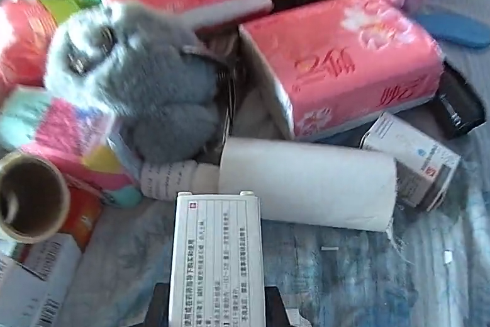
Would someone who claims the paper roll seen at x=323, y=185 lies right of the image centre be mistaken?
no
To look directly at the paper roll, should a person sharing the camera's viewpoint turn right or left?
right
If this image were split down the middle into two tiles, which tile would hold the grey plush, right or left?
left
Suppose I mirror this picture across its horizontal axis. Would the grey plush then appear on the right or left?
left
